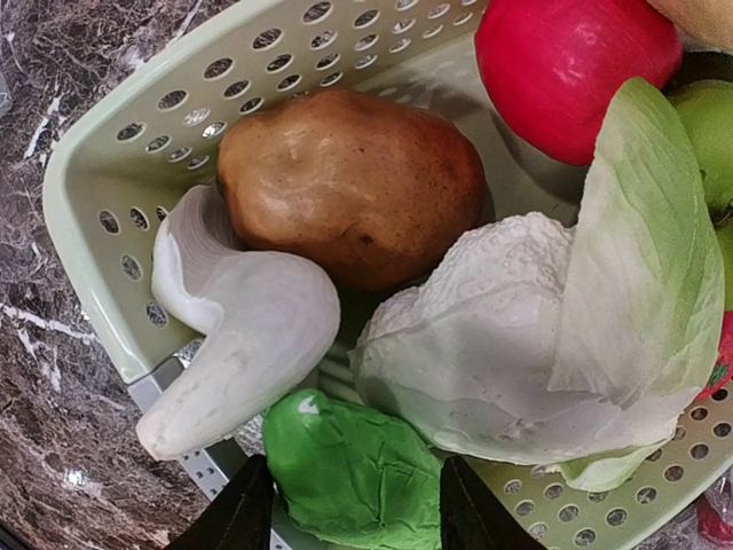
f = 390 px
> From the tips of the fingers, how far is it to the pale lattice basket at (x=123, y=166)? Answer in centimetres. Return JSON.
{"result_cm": 10.9}
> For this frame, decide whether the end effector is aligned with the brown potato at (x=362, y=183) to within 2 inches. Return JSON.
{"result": false}
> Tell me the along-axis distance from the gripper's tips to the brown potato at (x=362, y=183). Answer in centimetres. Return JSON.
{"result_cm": 4.4}
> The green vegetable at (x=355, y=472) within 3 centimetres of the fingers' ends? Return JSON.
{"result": true}
